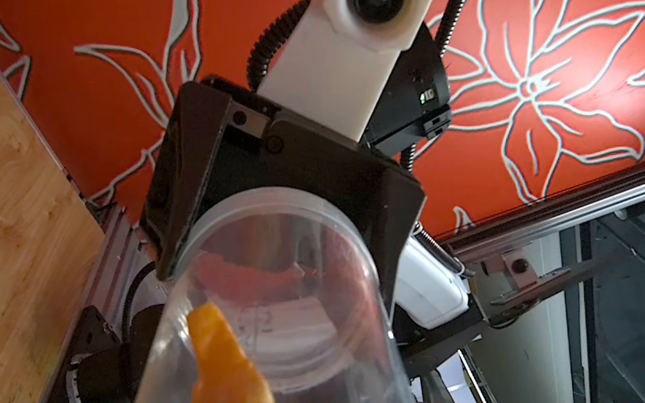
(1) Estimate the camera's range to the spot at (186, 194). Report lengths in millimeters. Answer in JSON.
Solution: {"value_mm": 169}
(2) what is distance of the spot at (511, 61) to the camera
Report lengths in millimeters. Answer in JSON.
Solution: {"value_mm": 734}
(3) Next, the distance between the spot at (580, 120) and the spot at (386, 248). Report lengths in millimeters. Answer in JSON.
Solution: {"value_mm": 718}
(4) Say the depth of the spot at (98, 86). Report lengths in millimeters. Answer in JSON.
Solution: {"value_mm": 657}
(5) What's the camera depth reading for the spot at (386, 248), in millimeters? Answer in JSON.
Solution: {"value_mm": 187}
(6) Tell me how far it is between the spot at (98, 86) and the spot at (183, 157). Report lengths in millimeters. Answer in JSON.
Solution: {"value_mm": 560}
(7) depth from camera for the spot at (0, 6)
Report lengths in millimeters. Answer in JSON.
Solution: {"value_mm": 592}
